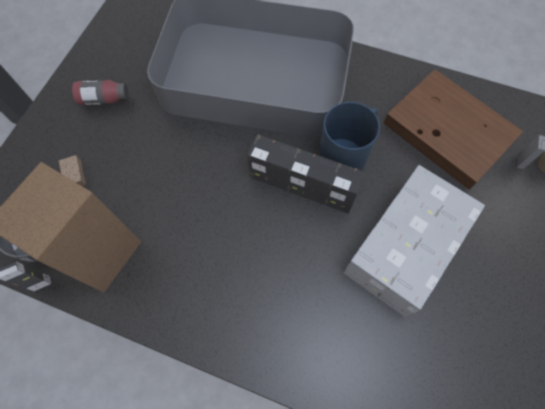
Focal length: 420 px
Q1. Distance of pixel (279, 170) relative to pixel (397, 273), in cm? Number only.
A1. 24.5

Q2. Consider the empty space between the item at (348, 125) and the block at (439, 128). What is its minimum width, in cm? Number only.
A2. 4.5

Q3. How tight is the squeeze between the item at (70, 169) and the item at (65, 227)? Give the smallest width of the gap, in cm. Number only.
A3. 7.5

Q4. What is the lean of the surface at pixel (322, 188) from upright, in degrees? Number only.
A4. 0

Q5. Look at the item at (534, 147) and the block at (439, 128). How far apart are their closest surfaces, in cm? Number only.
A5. 2.1

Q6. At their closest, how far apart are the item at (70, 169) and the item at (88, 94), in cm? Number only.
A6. 11.4

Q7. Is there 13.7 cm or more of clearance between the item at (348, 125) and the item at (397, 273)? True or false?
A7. false

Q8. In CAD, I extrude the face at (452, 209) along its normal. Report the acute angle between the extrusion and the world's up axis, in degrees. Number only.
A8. 0

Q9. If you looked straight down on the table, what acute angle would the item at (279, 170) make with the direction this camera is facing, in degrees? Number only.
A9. 66

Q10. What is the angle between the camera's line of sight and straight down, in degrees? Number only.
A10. 22

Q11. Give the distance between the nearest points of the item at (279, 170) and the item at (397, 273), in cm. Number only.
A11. 5.1

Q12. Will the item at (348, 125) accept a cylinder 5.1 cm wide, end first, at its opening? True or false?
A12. true

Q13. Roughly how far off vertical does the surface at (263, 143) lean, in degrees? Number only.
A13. 90

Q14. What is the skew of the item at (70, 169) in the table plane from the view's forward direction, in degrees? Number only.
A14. 19

